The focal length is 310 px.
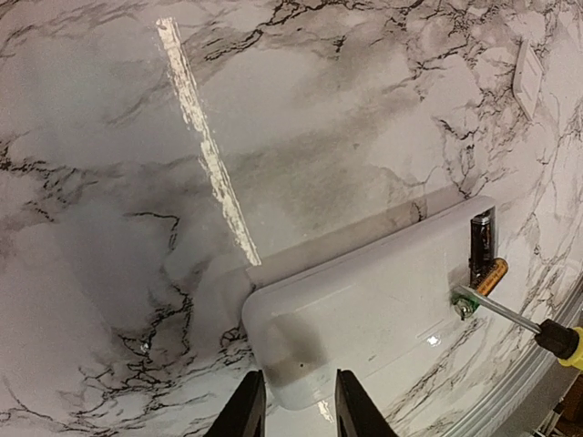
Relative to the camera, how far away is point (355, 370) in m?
0.109

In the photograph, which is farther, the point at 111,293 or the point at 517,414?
the point at 517,414

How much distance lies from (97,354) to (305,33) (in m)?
0.136

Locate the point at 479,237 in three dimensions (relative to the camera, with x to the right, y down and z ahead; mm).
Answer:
(84, 6, 125)

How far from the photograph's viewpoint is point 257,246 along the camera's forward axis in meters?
0.103

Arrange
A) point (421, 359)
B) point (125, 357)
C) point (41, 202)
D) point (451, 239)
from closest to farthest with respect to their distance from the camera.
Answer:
point (41, 202) → point (125, 357) → point (451, 239) → point (421, 359)

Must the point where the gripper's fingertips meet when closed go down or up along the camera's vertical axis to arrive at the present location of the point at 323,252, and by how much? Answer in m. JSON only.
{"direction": "up", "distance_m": 0.043}

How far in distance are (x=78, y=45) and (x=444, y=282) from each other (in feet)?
0.525

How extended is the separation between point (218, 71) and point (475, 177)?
0.131 metres

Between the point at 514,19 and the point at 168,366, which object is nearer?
the point at 168,366

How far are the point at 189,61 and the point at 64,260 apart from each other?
0.074 meters

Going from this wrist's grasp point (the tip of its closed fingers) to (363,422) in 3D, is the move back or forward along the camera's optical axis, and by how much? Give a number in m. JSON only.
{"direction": "back", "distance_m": 0.032}

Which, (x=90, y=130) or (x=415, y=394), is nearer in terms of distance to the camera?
(x=90, y=130)

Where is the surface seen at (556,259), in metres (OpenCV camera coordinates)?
(0.245, 0.032, 0.218)

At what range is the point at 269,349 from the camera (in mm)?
92

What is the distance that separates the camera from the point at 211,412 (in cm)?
11.1

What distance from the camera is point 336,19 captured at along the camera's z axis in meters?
0.095

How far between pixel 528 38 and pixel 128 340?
28.4cm

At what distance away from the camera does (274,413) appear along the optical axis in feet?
0.406

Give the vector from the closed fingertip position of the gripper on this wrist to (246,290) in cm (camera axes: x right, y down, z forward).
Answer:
(-1.9, -3.0, 1.2)

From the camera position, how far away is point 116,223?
0.274 ft

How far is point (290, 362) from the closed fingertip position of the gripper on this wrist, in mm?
8

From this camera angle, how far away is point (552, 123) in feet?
0.564

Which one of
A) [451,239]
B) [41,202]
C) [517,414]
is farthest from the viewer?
[517,414]

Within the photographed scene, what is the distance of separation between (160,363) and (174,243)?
47mm

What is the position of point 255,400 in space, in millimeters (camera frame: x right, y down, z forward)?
(-11, 48, 75)

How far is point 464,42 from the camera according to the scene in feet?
0.396
